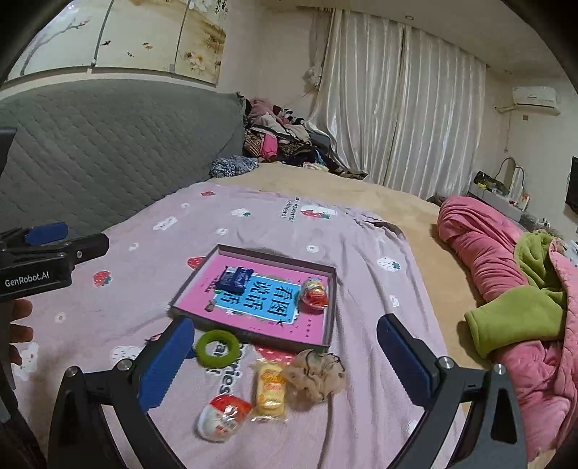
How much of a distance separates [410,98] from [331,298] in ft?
8.905

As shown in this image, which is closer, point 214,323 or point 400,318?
point 214,323

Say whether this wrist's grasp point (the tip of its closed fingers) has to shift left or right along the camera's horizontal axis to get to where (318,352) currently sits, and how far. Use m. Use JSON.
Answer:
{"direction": "right", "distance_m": 0.052}

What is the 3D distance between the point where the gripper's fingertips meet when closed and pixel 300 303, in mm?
335

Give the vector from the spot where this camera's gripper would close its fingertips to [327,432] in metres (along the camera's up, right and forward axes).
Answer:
(-0.213, 0.055, 0.099)

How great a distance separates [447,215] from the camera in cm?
75.0

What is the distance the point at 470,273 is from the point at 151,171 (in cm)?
138.1

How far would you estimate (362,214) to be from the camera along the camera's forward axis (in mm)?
890

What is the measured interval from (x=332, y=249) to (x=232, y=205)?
0.425m

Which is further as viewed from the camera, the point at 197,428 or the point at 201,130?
the point at 201,130

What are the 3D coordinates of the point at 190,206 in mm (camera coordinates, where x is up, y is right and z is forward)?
(176, -369, 778)

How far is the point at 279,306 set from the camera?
0.442 m

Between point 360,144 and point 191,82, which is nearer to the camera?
point 191,82

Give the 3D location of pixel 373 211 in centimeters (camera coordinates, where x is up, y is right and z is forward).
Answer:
(19.4, 41.6, 100.2)

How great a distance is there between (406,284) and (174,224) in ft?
2.364

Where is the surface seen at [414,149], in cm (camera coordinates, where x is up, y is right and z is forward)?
(124.5, 155.4, 216.1)

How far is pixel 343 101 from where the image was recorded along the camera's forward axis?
206.1 centimetres

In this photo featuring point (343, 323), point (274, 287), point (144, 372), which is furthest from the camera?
point (274, 287)

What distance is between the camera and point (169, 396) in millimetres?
242

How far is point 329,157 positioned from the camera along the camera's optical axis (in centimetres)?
232.8

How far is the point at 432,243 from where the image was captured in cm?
78.1

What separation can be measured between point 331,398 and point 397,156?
2726 millimetres

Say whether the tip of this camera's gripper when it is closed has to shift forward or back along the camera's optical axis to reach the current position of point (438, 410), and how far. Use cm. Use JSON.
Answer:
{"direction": "back", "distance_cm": 8.6}

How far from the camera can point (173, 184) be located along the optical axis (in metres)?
0.973

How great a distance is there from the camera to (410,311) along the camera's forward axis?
448mm

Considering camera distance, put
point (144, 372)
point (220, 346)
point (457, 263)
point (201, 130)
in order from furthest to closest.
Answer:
point (201, 130) → point (457, 263) → point (220, 346) → point (144, 372)

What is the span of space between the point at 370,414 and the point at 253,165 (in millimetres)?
1537
